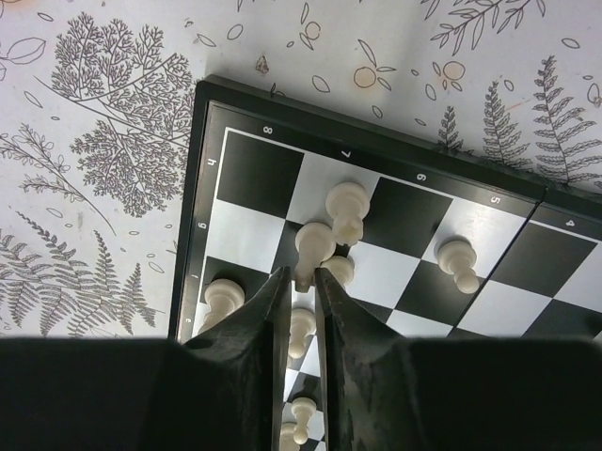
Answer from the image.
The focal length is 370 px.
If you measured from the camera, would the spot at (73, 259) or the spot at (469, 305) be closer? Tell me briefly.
The spot at (469, 305), it seems.
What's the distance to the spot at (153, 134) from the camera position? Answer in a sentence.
The depth is 6.6 inches.
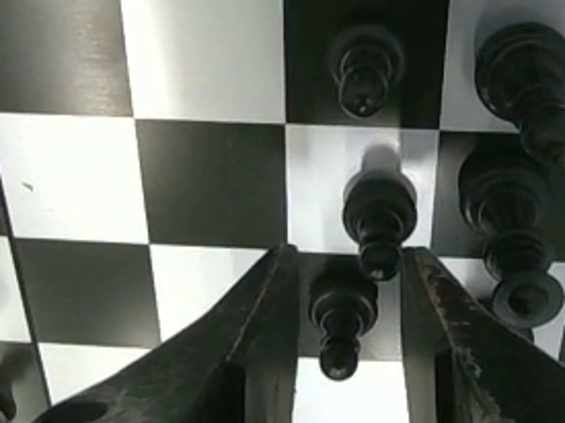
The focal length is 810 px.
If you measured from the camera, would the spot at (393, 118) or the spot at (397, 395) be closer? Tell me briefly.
The spot at (393, 118), it seems.
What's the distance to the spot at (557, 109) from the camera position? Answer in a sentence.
The depth is 5.0 inches.
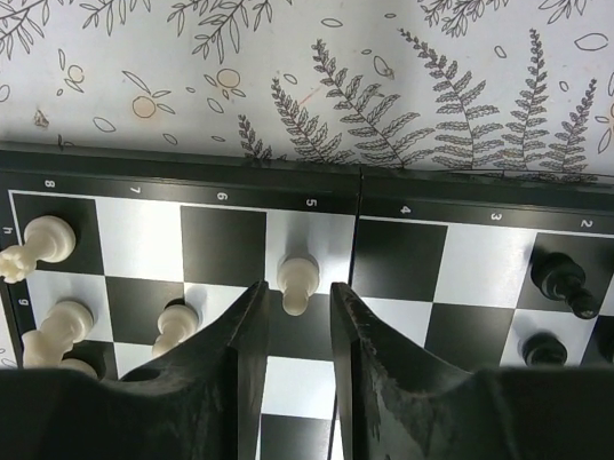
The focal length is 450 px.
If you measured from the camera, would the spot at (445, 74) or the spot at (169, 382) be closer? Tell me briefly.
The spot at (169, 382), it seems.
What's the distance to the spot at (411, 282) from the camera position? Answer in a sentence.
The depth is 6.6 inches.
